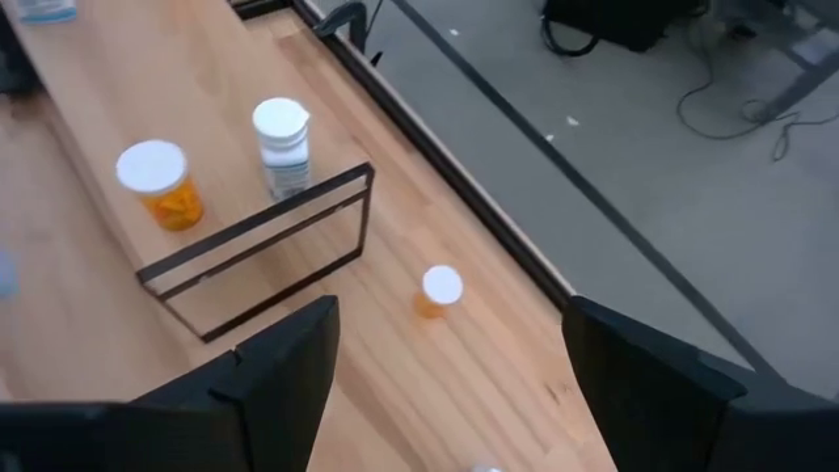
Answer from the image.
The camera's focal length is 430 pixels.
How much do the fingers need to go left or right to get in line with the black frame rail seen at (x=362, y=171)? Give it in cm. left: 5.8 centimeters
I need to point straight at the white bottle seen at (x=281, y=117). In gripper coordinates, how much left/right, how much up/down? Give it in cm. left: 11.3 centimeters, then up: 2.9 centimeters
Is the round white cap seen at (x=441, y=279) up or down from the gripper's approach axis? down
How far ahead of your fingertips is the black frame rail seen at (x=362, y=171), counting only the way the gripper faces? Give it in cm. 27.8 centimeters
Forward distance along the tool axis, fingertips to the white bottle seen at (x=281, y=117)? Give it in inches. 9.3 inches
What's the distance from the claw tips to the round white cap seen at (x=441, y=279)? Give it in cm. 36.0 centimeters
